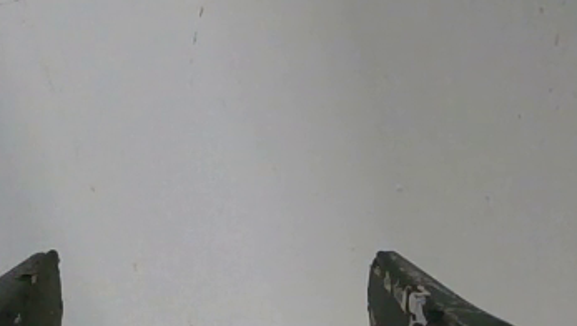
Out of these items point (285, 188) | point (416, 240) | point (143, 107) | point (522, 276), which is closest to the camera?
point (143, 107)

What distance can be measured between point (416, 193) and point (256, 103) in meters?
0.095

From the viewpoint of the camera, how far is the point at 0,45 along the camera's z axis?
11.25 inches

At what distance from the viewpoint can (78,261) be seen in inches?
12.23

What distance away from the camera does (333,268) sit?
35.3cm

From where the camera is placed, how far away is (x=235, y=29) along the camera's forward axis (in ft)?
1.043

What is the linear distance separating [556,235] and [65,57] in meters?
0.268

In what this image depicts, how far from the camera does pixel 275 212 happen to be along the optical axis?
1.108 feet

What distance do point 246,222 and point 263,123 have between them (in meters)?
0.046

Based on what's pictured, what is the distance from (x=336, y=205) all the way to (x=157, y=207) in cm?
8.7

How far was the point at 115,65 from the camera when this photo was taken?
0.303 metres

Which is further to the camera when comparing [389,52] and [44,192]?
[389,52]

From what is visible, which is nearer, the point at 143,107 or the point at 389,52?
the point at 143,107

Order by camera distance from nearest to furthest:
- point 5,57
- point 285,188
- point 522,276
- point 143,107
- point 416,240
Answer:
point 5,57, point 143,107, point 285,188, point 416,240, point 522,276

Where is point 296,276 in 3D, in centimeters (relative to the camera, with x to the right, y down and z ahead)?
(0.3, 5.5, 34.7)

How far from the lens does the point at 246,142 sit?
0.328 meters

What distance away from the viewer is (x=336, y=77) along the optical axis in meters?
0.337

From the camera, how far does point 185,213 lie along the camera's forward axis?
323 mm

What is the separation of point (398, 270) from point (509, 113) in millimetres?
262

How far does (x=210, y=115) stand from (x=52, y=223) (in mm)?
84

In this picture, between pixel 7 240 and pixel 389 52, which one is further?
pixel 389 52

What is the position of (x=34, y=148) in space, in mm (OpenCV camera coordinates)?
(-109, -6, 296)

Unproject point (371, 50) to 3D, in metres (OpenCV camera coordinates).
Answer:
(0.038, -0.052, 0.341)
